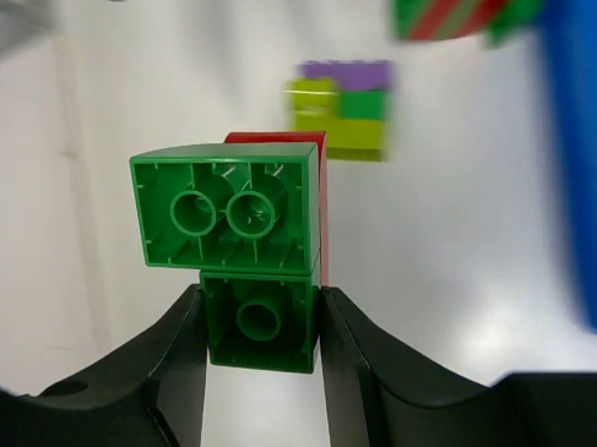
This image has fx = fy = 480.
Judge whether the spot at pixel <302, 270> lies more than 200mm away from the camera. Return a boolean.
False
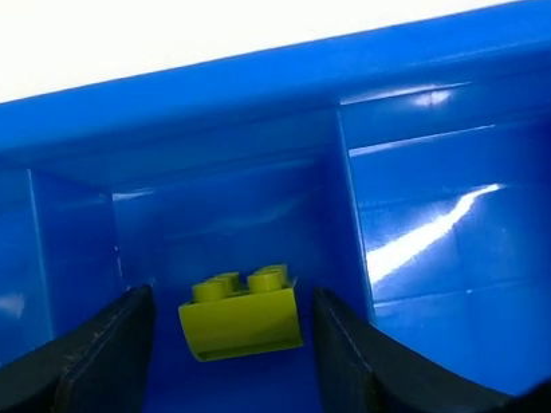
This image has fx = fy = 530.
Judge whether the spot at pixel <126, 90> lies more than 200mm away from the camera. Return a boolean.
False
